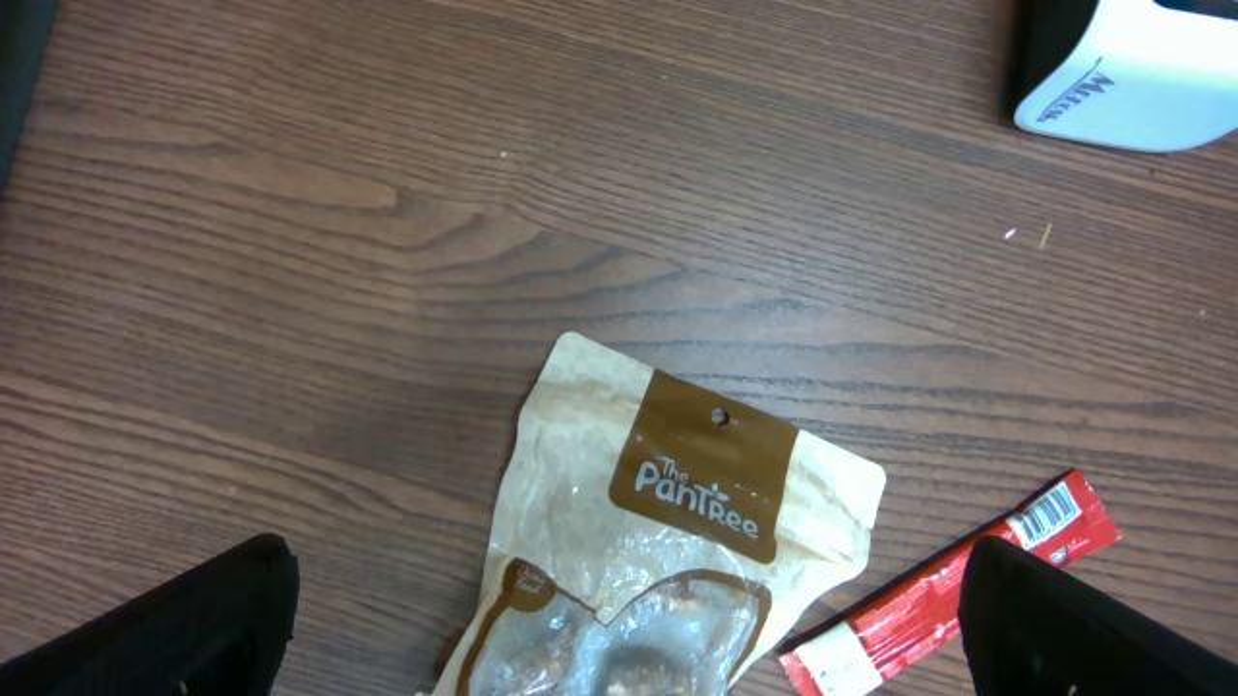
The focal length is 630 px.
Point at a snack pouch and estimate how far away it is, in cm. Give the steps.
Position in the image: (685, 513)
Opposite edges: (496, 512), (806, 608)
Size in pixels = sqrt((806 - 496)^2 + (608 - 512)^2) = 325 px
Physical size: about 13.5 cm
Depth = focal length * physical size / size in pixels = 630 * 13.5 / 325 = 26.2 cm
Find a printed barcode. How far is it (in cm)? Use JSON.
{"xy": [1041, 521], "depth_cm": 27.3}
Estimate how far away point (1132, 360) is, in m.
0.287
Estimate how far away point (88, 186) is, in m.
0.278
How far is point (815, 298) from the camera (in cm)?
28.5
